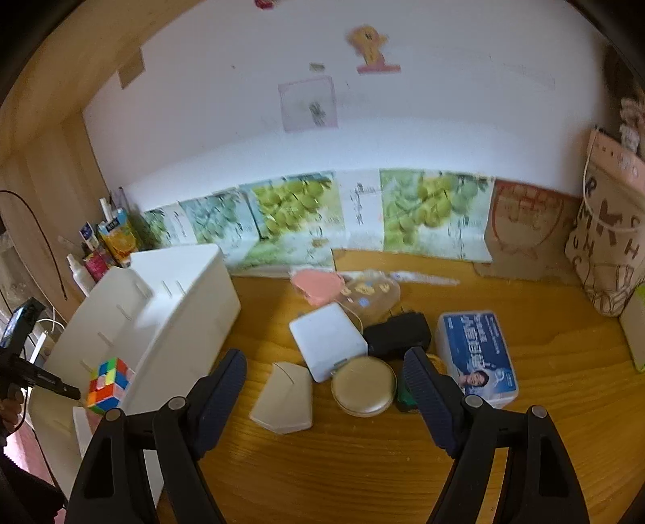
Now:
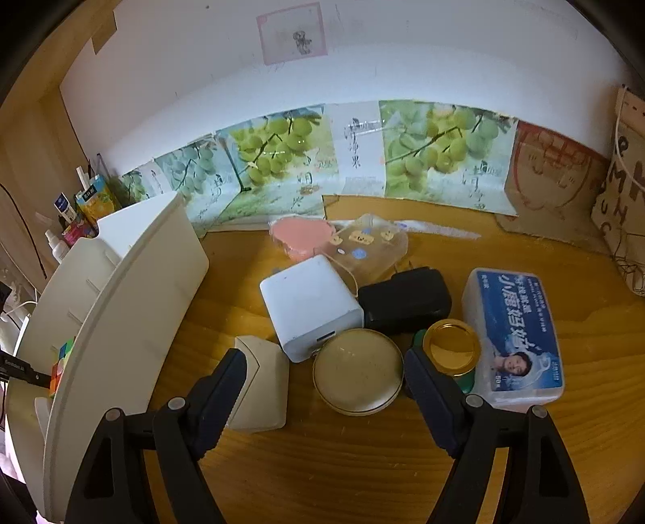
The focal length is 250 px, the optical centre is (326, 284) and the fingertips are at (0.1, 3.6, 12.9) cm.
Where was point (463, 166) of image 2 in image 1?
[448, 221]
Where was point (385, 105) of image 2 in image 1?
[385, 172]
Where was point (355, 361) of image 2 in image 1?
[361, 378]
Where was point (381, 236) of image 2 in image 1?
[380, 288]
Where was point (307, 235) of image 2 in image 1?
[323, 286]
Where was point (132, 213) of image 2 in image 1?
[170, 256]
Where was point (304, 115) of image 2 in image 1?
[318, 179]
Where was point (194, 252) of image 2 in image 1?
[230, 297]
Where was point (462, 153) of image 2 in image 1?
[447, 211]
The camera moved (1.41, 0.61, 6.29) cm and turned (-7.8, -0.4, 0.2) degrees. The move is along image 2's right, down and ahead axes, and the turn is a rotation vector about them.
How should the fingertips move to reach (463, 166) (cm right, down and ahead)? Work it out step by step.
Same point in image 1: (448, 221)
Lens distortion: too large to triangulate
Estimated depth ≈ 23.5 cm
Right of the camera ≈ 16.0 cm
Down from the camera ≈ -13.8 cm
Offset = (right, down, depth) - fingertips = (16.0, -13.8, 23.5) - (0.1, 3.6, 12.9) = (15.9, -17.4, 10.6) cm
If I closed now, would that point be between the fingertips? no
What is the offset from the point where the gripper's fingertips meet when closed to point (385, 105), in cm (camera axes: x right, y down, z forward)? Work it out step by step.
Same point in image 1: (385, 172)
Lens distortion: too large to triangulate
Estimated depth ≈ 20.8 cm
Right of the camera ≈ 6.3 cm
Down from the camera ≈ -19.0 cm
Offset = (right, down, depth) - fingertips = (6.3, -19.0, 20.8) - (0.1, 3.6, 12.9) = (6.2, -22.6, 7.9) cm
If I closed now, would that point be between the fingertips? no
